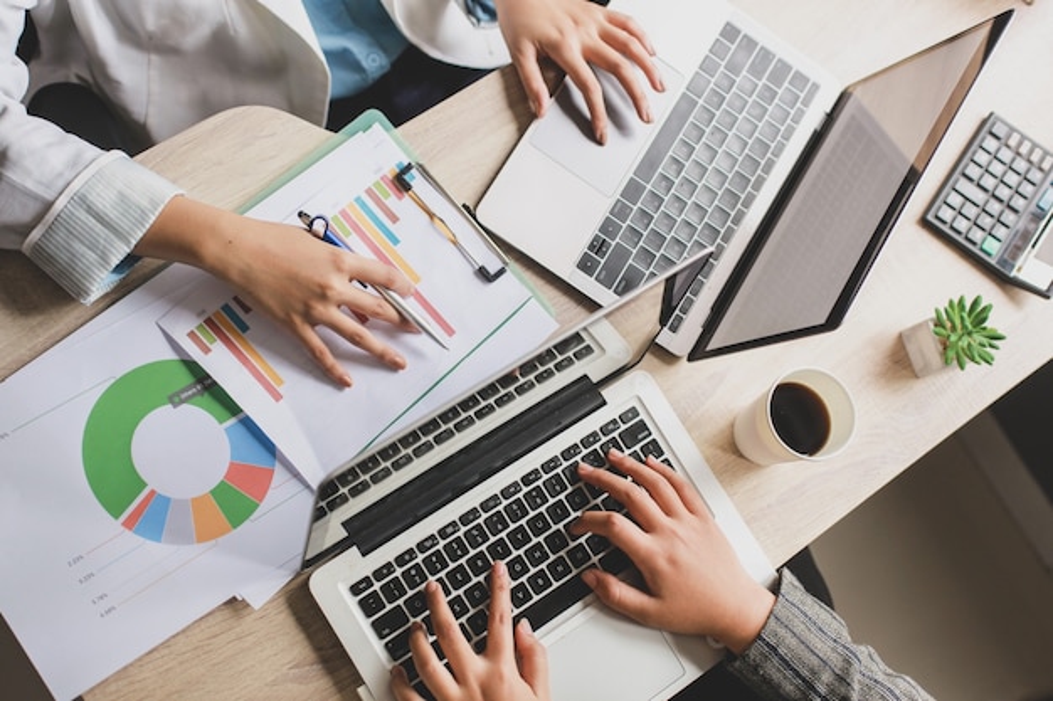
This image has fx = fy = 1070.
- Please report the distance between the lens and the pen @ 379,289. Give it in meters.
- 0.793m
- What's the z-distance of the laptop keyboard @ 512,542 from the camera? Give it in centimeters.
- 76.9cm
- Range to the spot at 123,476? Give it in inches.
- 29.8in
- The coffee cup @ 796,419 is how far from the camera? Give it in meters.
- 0.804m
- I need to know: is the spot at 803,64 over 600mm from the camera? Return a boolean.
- true
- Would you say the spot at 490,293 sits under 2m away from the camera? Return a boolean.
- true
